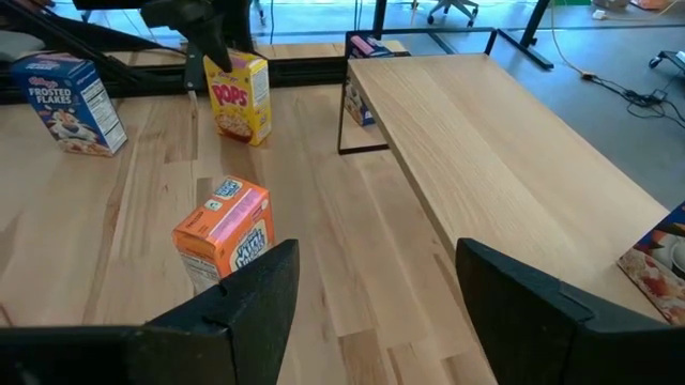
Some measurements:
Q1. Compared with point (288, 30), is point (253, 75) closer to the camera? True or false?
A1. true

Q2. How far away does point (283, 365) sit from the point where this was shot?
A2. 12.4 inches

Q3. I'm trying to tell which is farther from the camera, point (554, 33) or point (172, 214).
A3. point (554, 33)

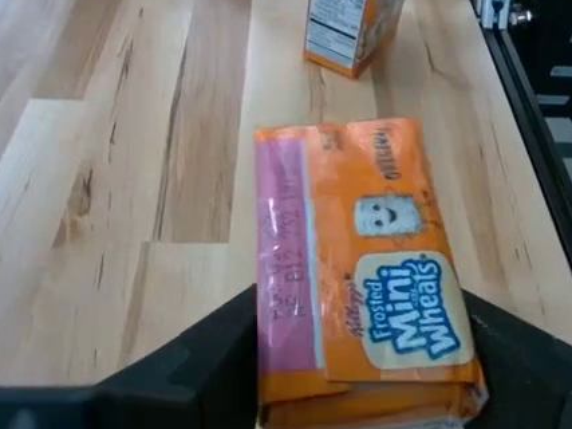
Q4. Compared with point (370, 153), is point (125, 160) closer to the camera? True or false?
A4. false

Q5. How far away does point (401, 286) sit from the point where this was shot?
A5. 3.2 inches

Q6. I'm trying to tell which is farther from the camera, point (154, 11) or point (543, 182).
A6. point (154, 11)

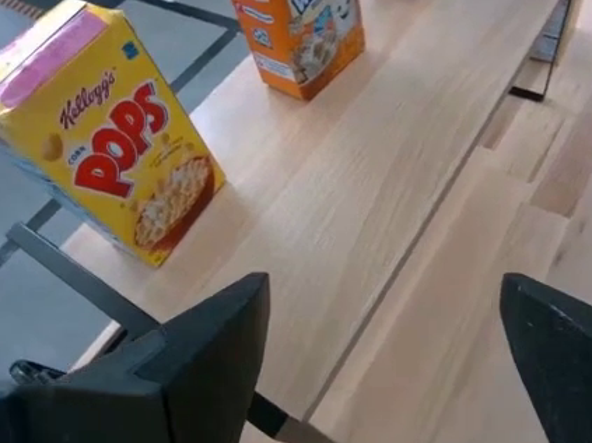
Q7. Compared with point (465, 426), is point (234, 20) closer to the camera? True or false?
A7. false

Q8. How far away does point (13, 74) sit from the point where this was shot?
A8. 7.5 inches

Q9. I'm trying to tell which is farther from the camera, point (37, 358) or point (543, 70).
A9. point (37, 358)

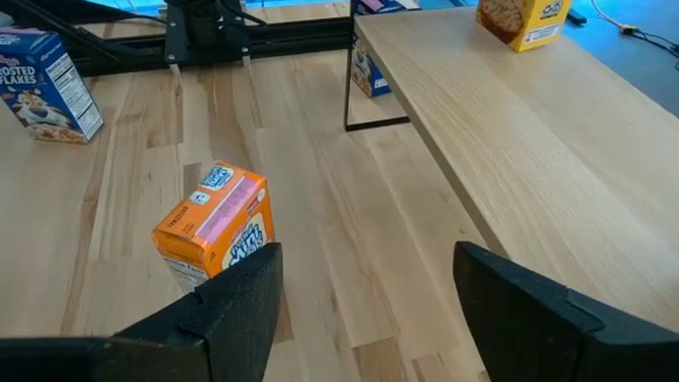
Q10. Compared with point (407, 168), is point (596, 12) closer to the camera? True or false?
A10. false

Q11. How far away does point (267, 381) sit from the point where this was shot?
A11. 11.5 inches

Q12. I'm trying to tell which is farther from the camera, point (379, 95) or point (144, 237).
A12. point (379, 95)

